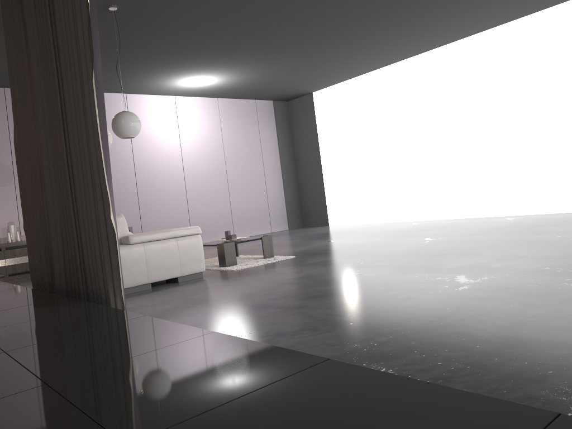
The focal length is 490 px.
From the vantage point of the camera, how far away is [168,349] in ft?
4.69

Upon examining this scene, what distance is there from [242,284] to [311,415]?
3.50 metres

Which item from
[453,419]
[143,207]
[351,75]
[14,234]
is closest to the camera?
[453,419]

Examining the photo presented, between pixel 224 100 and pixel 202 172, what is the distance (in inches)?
66.3

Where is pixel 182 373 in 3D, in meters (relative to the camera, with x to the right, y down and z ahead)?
(-0.25, 0.44, 1.20)

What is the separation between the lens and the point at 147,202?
30.2ft

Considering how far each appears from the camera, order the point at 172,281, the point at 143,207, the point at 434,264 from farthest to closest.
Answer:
the point at 143,207 > the point at 172,281 > the point at 434,264

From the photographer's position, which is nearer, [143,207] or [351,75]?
[143,207]

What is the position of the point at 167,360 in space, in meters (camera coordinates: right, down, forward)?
(-0.32, 0.46, 1.33)

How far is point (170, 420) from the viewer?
0.93 meters

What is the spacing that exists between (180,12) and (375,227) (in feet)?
16.6

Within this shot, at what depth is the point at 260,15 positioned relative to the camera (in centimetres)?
616

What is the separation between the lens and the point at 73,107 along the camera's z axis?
2845 mm

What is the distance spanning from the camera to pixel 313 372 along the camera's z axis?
1.10 meters

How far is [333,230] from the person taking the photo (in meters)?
9.33

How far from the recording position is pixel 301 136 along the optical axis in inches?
452

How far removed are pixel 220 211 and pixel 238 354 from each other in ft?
29.6

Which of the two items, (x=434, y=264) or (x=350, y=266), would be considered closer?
(x=434, y=264)

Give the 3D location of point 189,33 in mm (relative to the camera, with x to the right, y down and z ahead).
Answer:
(-1268, -2044, 6473)

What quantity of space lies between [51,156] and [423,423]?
125 inches

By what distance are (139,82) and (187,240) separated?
4531mm

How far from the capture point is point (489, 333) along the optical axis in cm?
216

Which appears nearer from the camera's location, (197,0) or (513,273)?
(513,273)
